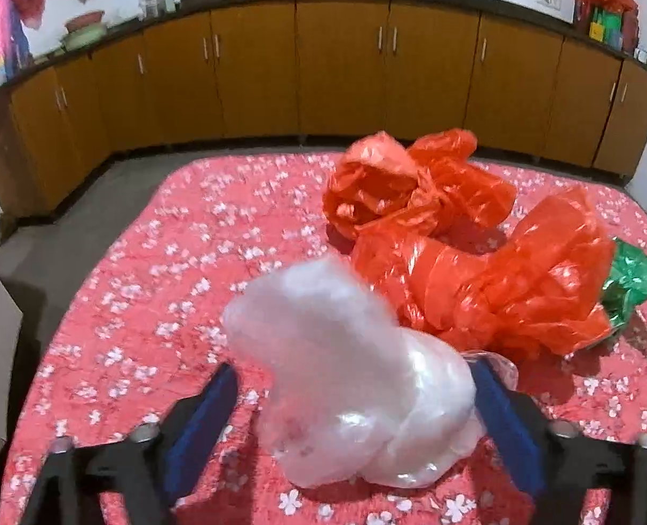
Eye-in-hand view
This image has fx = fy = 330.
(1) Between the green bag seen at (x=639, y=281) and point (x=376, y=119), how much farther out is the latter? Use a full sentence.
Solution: Relative to the camera, point (x=376, y=119) is deeper than the green bag seen at (x=639, y=281) by 123.9 cm.
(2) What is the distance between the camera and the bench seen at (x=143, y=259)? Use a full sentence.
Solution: The distance between the camera and the bench seen at (x=143, y=259) comes out to 21.5 cm.
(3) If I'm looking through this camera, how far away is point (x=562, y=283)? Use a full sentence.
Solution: The z-distance from the camera to point (x=562, y=283) is 9.9 cm.
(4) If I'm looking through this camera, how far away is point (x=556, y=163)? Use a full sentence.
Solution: Seen from the camera, point (x=556, y=163) lies at a depth of 138.9 cm.
